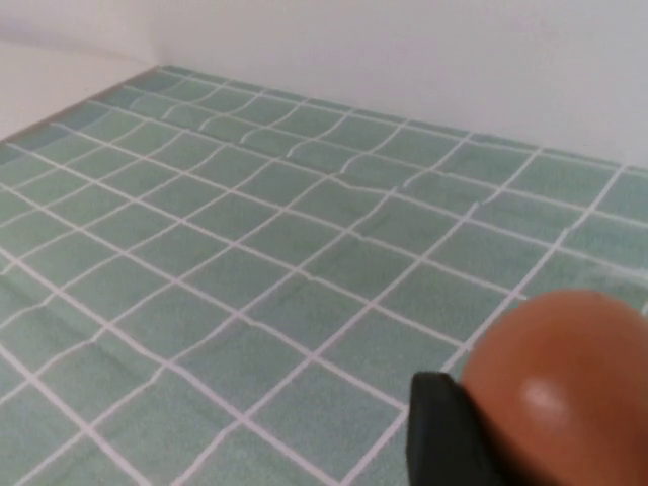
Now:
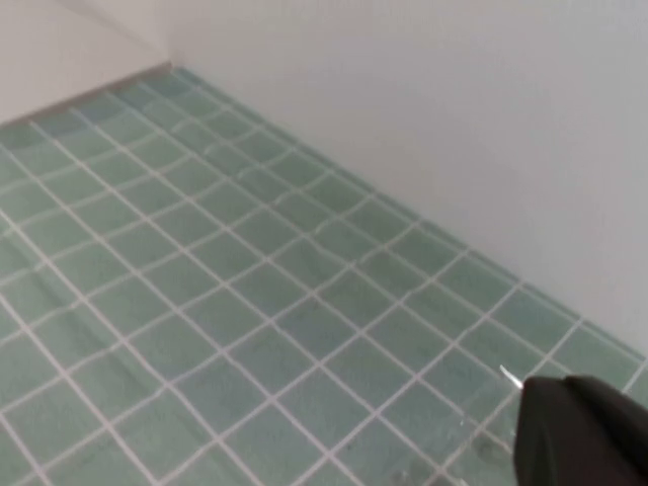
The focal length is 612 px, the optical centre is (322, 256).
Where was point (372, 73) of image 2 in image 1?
out of view
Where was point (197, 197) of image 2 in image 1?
[195, 169]
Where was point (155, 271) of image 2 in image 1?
[147, 247]
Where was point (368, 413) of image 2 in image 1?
[454, 348]
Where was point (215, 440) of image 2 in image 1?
[238, 421]
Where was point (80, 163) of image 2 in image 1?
[60, 166]
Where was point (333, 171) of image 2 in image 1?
[352, 113]
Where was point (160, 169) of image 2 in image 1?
[150, 153]
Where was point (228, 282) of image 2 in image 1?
[239, 241]
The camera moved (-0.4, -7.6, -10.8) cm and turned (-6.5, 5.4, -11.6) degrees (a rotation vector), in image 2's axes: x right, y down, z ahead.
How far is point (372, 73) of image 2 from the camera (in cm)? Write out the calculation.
Same point in image 1: out of view, so can't triangulate
Depth: about 46.9 cm
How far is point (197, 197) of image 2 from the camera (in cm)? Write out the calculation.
Same point in image 1: (195, 169)
Lens distortion: small
Corrected for the turn = (195, 169) rotated by (6.5, -5.4, 11.6) degrees = (158, 63)
Disparity in y = 63 - 197 = -134 px
Pixels from centre = 63 - 256 = -193 px
Depth = (focal length * move down - pixels from centre * move ahead) / disparity = (612 * (-7.6) - (-193) * (-10.8)) / (-134) = (-4651.2 - 2084.4) / (-134) = -6735.6 / (-134) = 50.3 cm
